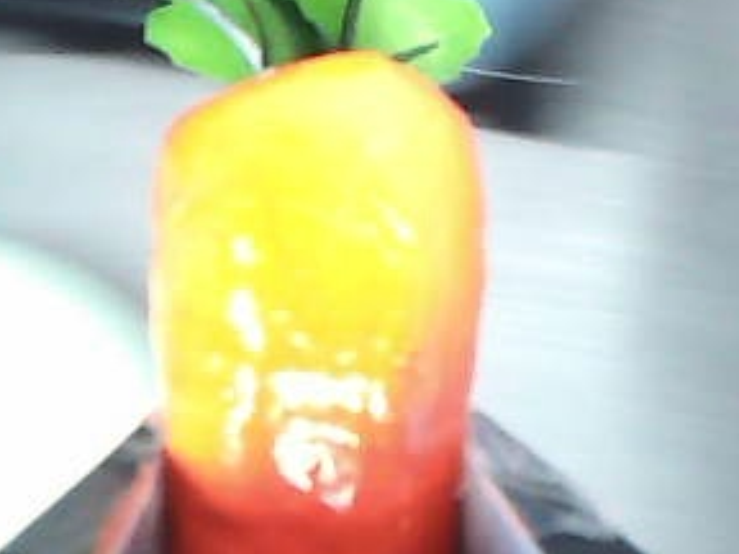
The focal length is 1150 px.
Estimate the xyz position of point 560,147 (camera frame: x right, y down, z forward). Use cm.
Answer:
(5.1, -3.5, 31.2)

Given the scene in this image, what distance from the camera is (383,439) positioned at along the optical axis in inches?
3.99

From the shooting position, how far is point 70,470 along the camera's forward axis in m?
0.300

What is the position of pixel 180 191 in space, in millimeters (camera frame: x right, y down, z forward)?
(-18, -8, 110)

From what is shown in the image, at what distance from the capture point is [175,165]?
11.3 centimetres

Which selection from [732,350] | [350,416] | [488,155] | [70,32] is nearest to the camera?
[350,416]

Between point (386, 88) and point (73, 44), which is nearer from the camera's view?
point (386, 88)

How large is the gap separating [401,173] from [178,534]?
38 mm

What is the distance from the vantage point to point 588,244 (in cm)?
30.0

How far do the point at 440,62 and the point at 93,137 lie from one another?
21.8 cm

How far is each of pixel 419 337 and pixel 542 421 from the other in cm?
18.8

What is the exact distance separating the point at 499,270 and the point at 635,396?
4.7 cm

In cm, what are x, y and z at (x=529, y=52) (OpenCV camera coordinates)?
(4.5, -6.3, 32.3)

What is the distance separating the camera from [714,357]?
0.930 feet

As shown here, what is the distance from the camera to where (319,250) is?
102 mm

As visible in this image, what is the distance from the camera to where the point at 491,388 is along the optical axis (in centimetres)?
29.1

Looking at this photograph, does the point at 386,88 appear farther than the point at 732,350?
No

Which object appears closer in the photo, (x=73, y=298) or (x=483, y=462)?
(x=483, y=462)

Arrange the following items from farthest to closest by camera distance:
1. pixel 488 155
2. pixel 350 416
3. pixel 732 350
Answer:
pixel 488 155
pixel 732 350
pixel 350 416

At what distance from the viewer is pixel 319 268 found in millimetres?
102

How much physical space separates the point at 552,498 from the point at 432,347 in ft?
0.055

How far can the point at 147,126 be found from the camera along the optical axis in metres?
0.339
